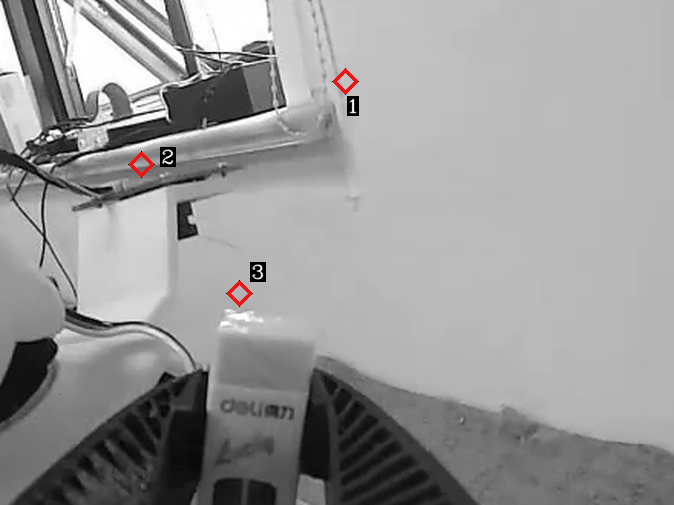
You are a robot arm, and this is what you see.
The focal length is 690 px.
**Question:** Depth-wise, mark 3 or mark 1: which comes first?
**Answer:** mark 1

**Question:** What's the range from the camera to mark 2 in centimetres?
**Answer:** 82.3 cm

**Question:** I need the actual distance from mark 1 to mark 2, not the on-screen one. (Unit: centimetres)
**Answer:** 34.8 cm

